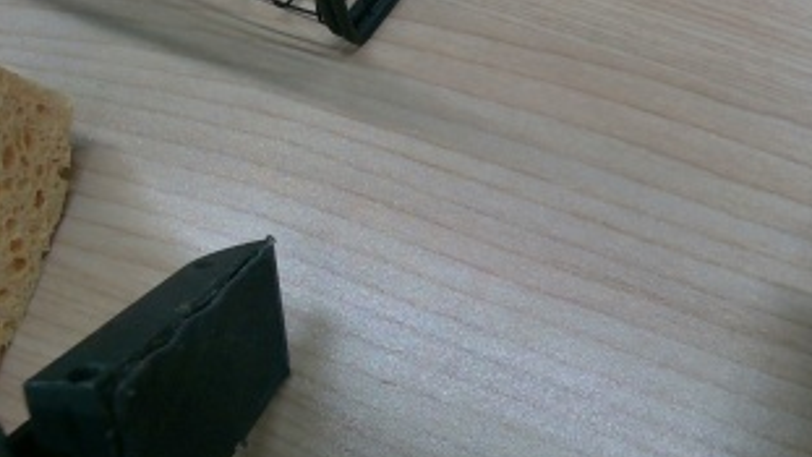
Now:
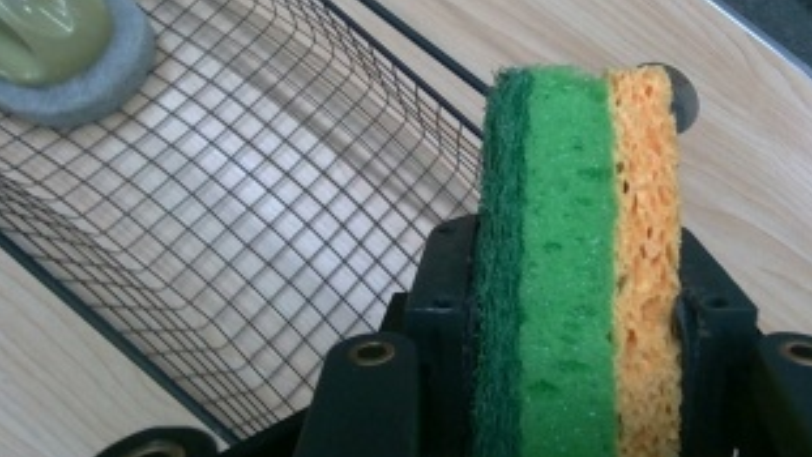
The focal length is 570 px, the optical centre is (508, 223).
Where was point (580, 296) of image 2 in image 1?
moved
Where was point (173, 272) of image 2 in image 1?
out of view
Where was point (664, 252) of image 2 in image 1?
moved
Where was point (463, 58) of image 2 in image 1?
out of view
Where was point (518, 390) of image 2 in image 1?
moved
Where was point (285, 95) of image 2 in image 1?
out of view
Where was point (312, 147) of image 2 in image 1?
out of view
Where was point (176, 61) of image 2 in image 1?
out of view
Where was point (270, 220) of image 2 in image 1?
out of view
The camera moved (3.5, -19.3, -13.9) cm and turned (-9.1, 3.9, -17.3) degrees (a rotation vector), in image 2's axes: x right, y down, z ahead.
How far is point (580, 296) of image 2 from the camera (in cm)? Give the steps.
Same point in image 1: it moved, so can't triangulate
Depth ~ 7.2 cm
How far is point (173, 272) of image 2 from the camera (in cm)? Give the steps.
Same point in image 1: out of view, so can't triangulate
Depth ~ 26.6 cm
